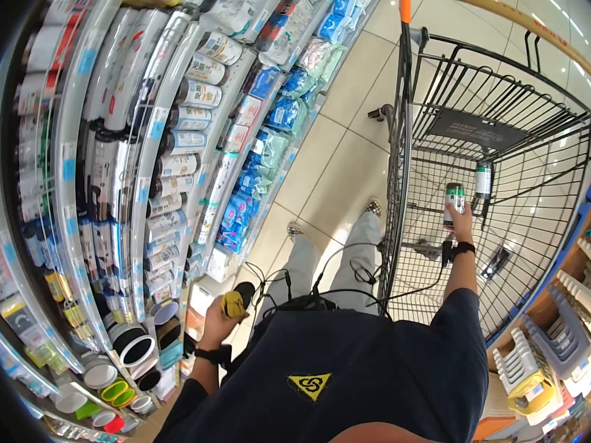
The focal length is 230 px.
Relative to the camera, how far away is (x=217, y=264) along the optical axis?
128.6 centimetres

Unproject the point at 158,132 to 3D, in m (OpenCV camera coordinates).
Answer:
(-0.352, -0.217, 0.465)

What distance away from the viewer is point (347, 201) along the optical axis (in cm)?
119.4

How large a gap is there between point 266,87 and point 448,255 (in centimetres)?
87.0

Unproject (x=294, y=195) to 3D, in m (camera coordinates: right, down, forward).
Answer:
(-0.006, -0.160, 1.416)

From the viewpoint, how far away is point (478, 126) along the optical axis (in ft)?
1.261

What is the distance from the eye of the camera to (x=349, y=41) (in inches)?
33.46

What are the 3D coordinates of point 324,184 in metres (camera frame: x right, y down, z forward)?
(0.163, -0.207, 1.262)

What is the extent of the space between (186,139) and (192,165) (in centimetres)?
10.4

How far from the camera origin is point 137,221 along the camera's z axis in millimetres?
584

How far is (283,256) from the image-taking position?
4.710ft

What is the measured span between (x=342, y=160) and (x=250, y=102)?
0.594 meters

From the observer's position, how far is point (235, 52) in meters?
0.535

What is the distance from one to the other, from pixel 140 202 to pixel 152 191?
65 mm

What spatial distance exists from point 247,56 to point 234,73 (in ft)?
0.235

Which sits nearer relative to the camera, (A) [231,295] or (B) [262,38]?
(A) [231,295]

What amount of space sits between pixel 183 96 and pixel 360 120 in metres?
0.891

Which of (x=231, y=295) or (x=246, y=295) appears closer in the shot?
(x=231, y=295)

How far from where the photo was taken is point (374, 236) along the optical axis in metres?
1.176

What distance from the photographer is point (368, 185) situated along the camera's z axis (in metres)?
1.149
